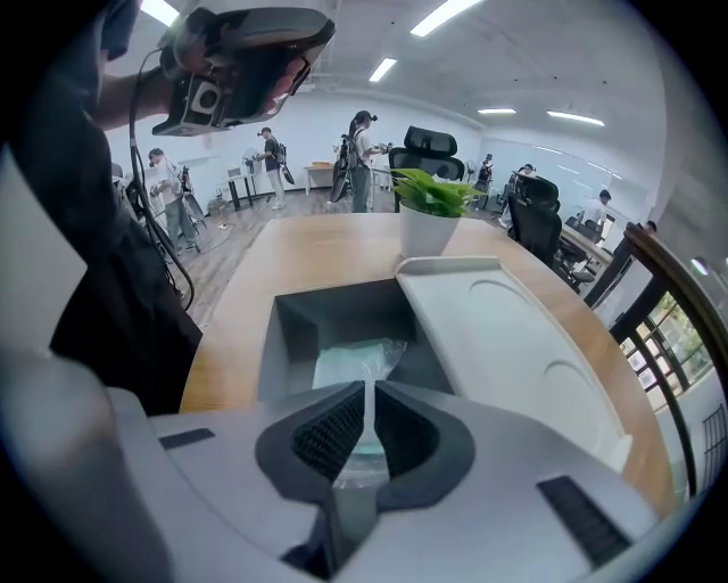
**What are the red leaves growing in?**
The leaves are green, in a white pot

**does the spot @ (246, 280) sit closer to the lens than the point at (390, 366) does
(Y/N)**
N

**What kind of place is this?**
A large office-like room

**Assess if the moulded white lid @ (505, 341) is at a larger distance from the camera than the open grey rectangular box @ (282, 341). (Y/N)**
N

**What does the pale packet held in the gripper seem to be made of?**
Its wrapping looks like clear plastic.

